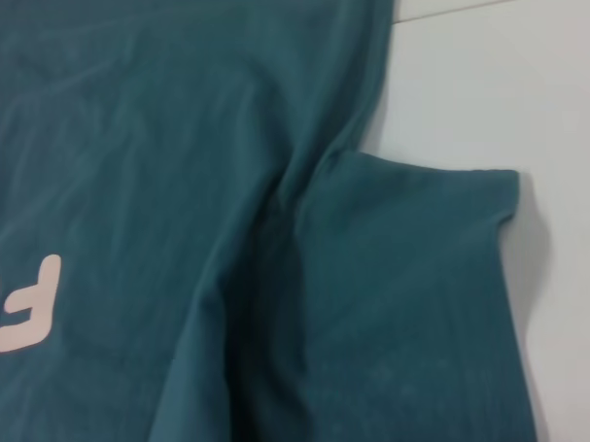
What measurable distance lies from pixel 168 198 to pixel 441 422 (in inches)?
6.60

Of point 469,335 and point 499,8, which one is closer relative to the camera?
point 469,335

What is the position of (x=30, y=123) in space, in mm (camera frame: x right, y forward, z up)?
(-160, 364, 59)

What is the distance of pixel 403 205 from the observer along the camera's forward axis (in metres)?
0.25

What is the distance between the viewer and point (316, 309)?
0.784ft

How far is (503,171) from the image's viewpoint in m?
0.24

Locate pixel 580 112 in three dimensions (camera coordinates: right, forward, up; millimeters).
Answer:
(120, 248, 46)

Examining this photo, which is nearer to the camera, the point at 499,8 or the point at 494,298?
the point at 494,298

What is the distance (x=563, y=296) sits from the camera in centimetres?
21.1

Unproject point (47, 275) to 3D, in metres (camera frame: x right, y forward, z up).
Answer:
(-0.122, 0.295, -0.027)

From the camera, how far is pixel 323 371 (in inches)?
8.85

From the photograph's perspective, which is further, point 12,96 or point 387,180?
point 12,96

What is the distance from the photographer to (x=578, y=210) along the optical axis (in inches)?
8.87

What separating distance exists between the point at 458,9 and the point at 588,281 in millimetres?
160

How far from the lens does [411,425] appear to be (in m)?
0.20

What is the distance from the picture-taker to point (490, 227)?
230 millimetres

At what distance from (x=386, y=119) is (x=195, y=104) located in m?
0.11

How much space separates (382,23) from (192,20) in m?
0.12

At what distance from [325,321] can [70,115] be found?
0.707ft

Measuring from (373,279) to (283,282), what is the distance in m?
0.04

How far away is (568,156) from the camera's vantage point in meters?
0.24
